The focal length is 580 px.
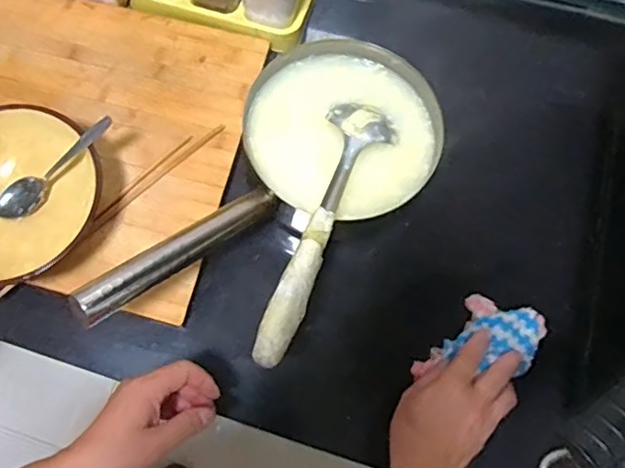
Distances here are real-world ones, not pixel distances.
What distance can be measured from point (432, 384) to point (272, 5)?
1.372 ft

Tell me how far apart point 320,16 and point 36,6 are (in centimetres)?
33.8

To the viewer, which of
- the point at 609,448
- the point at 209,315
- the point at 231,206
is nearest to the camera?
the point at 609,448

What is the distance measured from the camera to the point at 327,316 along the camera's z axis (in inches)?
24.01

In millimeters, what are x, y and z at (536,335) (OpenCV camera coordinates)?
(212, 96, 590)

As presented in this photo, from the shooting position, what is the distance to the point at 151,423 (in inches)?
17.21

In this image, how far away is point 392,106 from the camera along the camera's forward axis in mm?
595

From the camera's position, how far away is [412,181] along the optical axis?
23.16 inches

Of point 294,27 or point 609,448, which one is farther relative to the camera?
point 294,27

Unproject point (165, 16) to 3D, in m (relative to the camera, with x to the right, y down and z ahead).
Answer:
(-0.173, -0.257, 0.648)

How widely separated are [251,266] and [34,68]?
34.0 centimetres

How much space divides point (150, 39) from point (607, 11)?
53.0 centimetres

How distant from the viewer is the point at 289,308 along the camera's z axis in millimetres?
464

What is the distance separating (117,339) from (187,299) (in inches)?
3.27

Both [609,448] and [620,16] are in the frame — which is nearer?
[609,448]

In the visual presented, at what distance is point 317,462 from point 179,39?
962 millimetres

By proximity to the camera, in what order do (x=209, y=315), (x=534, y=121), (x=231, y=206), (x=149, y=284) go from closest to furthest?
(x=149, y=284) → (x=231, y=206) → (x=209, y=315) → (x=534, y=121)

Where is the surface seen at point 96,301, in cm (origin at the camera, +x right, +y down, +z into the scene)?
(-17.1, 5.3, 44.3)

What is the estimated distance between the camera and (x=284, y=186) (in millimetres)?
572

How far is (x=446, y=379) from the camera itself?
530mm

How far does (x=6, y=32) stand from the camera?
0.62m

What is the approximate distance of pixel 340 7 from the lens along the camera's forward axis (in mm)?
696

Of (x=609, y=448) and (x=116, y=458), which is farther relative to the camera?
(x=116, y=458)
